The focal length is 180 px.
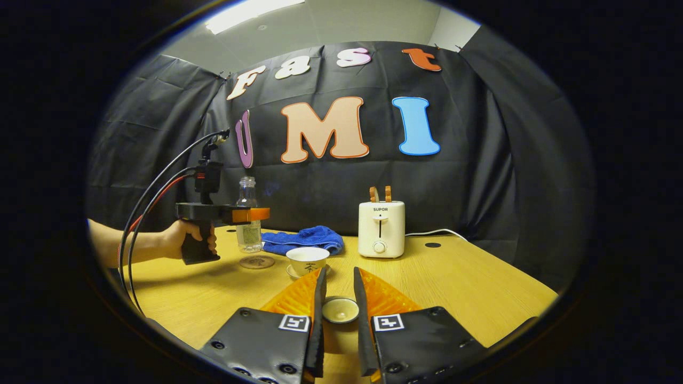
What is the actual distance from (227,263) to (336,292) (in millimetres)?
306

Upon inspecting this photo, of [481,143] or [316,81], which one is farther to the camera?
[316,81]

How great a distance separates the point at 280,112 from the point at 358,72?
0.46 m

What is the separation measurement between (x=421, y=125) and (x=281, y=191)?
0.70m

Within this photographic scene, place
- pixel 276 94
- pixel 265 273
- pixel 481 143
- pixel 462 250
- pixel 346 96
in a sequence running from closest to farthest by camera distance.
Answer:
pixel 265 273, pixel 462 250, pixel 481 143, pixel 346 96, pixel 276 94

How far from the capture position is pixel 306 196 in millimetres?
725

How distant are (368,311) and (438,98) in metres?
0.84

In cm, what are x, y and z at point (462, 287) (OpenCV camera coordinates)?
(22.4, 19.0, 21.0)

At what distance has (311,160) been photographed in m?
0.69

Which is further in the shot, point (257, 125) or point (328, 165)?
point (257, 125)

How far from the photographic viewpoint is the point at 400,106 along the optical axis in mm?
587

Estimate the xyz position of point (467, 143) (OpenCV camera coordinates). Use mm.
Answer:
(513, -247, 519)

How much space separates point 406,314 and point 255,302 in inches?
10.36

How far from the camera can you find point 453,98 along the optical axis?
1.695ft

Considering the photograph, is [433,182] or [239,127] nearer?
[433,182]

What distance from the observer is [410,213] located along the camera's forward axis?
0.62 meters

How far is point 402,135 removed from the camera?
0.60 metres

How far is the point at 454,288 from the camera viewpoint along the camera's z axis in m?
0.21

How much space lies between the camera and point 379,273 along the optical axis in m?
0.34

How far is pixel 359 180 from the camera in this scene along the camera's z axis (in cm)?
66.0

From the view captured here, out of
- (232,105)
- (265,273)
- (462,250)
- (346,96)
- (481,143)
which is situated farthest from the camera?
(232,105)

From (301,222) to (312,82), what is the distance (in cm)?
82.2

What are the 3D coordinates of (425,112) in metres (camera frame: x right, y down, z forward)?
(0.349, -0.397, 0.560)
